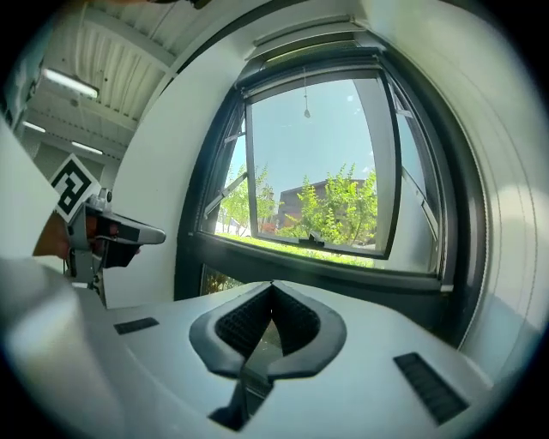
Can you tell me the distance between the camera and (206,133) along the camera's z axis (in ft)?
1.468

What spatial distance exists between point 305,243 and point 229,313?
0.544 m

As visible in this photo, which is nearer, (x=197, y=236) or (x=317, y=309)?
(x=317, y=309)

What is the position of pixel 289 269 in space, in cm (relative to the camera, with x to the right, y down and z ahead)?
(3.4, 10.5, 24.9)

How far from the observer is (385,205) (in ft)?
1.289

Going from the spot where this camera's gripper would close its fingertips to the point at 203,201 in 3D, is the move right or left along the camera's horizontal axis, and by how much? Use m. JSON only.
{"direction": "left", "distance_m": 0.239}

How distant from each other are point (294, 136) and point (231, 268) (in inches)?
21.95

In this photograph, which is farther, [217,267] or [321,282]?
[217,267]

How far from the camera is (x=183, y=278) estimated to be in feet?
1.344

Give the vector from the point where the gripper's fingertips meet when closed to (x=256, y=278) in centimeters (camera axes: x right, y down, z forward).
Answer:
(-2.8, 8.6, 17.4)

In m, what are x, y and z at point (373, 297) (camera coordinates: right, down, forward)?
(0.175, 0.139, 0.170)

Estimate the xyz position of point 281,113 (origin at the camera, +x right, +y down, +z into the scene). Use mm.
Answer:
(45, -496, 524)

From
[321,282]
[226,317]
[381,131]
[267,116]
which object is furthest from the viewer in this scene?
[267,116]

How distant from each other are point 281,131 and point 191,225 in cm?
54.6

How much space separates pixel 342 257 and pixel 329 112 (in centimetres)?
60.8

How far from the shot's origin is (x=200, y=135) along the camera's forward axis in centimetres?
42.6

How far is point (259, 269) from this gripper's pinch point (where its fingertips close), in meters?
0.188

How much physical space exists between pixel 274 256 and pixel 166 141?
0.485 m

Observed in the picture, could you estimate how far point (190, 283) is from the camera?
43.7cm

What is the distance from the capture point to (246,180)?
660mm

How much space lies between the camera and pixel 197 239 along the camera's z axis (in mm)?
399

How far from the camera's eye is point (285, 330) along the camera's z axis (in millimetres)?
85

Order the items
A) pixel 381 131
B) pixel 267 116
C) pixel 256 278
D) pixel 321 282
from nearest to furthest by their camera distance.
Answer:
1. pixel 321 282
2. pixel 256 278
3. pixel 381 131
4. pixel 267 116

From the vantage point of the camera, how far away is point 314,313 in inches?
2.47

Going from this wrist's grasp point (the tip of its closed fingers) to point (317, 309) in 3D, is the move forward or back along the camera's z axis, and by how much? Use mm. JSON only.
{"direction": "back", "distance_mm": 42}

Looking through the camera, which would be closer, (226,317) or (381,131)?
(226,317)

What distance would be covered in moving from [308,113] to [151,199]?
2.202 ft
